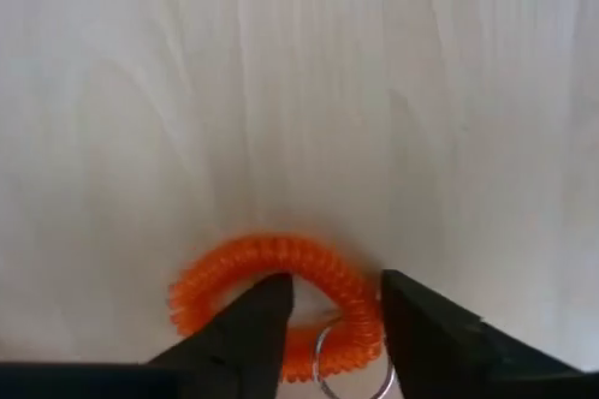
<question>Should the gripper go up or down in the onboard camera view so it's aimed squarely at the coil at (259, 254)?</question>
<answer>up</answer>
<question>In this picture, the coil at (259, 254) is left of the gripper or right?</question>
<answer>left</answer>
